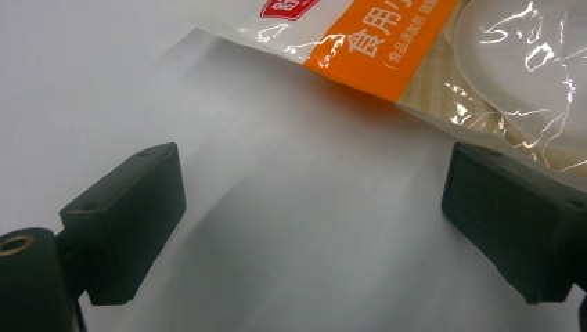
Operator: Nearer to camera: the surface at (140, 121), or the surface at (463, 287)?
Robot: surface at (463, 287)
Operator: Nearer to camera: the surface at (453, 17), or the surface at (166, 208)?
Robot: surface at (166, 208)
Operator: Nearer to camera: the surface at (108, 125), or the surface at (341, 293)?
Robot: surface at (341, 293)
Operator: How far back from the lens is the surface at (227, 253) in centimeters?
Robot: 10.1
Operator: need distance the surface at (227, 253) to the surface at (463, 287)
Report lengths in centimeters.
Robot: 7.5
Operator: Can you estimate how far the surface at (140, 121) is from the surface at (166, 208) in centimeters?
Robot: 6.3
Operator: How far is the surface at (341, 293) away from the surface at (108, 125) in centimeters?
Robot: 11.7
